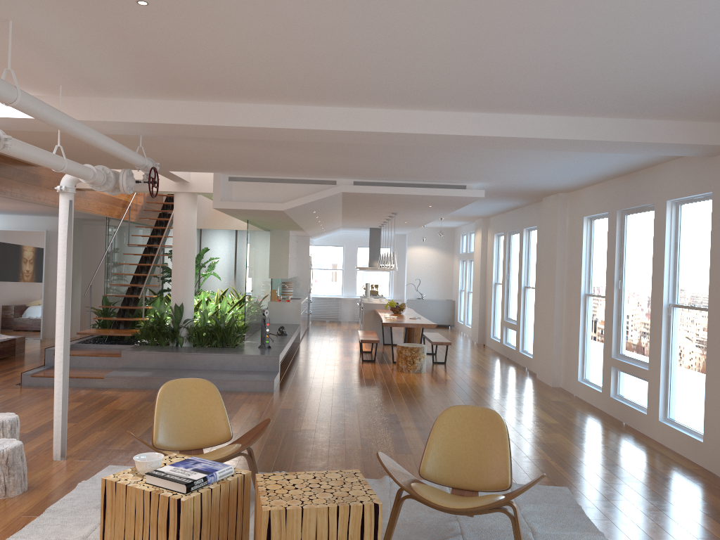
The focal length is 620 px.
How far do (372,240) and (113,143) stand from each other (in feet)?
35.6

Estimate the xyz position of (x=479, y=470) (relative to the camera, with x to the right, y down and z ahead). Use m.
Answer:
(0.73, 1.22, 3.77)

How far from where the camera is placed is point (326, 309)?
17.8 meters

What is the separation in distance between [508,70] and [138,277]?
8218mm

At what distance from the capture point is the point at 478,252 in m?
13.7

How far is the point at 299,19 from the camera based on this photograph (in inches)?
119

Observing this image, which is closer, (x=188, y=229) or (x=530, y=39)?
(x=530, y=39)

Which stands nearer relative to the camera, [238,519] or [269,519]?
[269,519]

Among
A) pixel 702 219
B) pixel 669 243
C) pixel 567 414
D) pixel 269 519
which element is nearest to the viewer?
pixel 269 519

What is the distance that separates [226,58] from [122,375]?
5.26 metres

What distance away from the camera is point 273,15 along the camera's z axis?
2990 millimetres

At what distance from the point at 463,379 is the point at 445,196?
9.19 feet

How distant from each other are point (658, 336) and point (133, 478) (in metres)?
5.03

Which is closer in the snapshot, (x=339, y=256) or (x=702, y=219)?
(x=702, y=219)

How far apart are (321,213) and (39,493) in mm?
6350

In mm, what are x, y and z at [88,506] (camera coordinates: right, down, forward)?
(-1746, 1524, 4016)

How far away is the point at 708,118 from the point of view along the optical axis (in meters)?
4.67

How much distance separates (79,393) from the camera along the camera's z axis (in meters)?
7.33

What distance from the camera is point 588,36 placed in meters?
3.12

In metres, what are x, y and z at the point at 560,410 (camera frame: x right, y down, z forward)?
(2.33, 1.63, 7.23)

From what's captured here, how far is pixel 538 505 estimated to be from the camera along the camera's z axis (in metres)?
4.22

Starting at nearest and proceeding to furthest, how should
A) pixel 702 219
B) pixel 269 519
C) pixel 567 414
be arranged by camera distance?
pixel 269 519 < pixel 702 219 < pixel 567 414

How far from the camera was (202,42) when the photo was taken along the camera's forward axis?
339 cm
